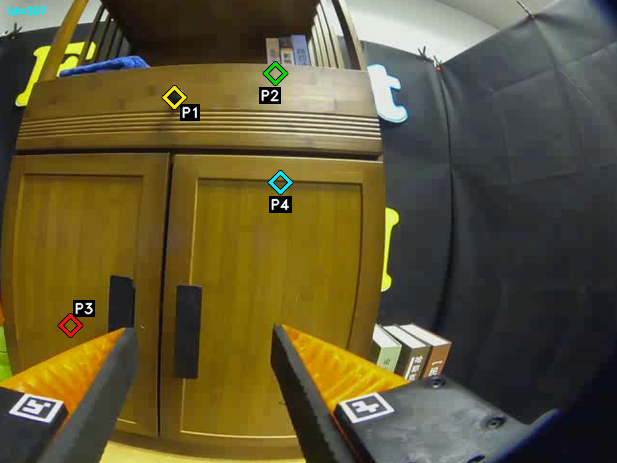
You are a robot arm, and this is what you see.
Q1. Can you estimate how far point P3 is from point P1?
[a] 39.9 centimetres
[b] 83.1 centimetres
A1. [a]

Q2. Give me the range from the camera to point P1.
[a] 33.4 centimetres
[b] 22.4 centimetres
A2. [a]

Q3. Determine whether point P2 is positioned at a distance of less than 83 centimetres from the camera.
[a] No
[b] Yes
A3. [b]

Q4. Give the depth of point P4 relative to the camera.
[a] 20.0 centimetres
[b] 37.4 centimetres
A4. [b]

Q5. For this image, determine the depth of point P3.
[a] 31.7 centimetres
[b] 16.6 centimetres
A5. [a]

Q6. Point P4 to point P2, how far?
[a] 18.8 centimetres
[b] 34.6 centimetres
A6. [a]

